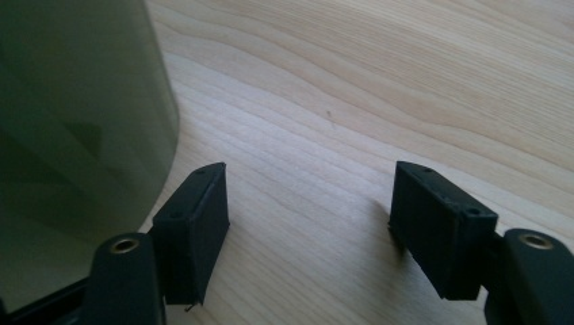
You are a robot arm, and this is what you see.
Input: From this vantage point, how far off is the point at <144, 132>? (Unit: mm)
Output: Roughly 84 millimeters.
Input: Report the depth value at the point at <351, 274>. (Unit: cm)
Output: Looks like 9.8 centimeters.
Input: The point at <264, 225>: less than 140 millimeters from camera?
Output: Yep.
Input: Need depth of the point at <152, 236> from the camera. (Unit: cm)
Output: Approximately 6.4 centimeters.
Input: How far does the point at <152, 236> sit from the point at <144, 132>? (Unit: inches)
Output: Somewhere around 1.3 inches.
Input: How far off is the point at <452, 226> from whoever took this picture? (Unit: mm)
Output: The depth is 65 millimeters.
